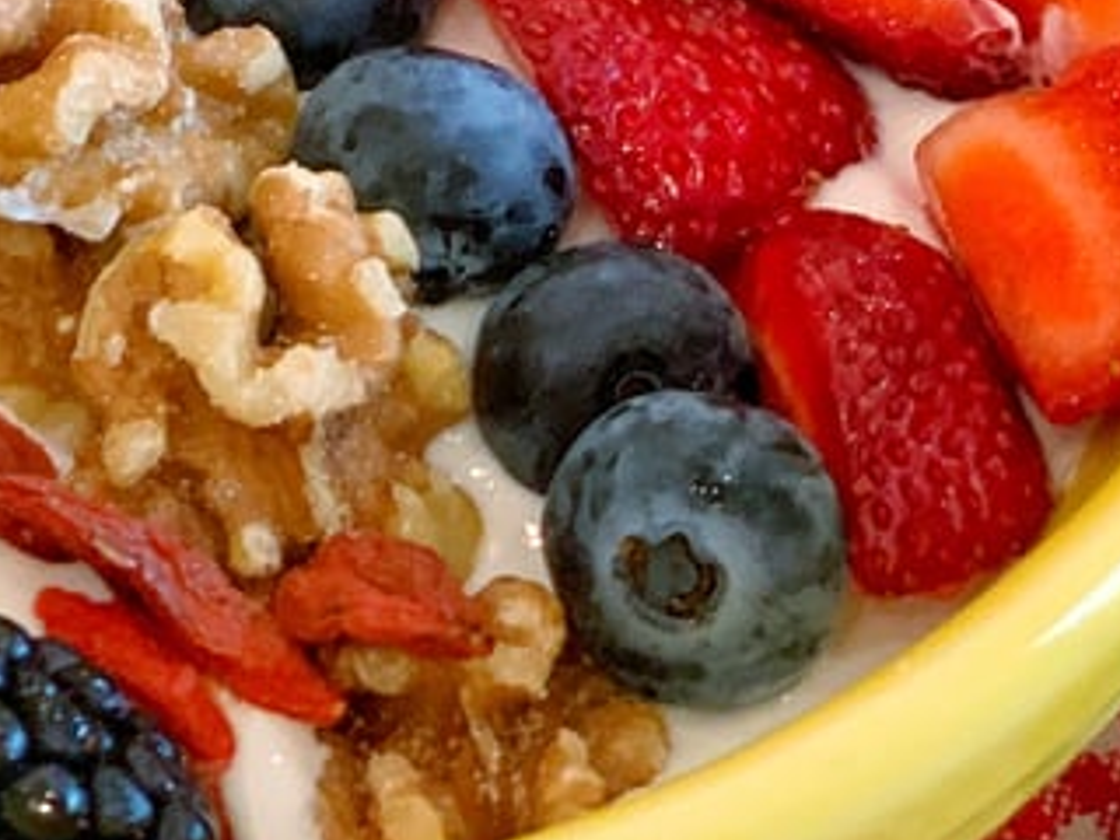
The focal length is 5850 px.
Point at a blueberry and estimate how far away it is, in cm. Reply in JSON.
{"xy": [698, 551], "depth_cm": 31.2}
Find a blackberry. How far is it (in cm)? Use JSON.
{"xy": [19, 782], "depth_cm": 30.2}
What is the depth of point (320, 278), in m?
0.33
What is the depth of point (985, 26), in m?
0.34
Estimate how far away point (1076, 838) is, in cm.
33.6
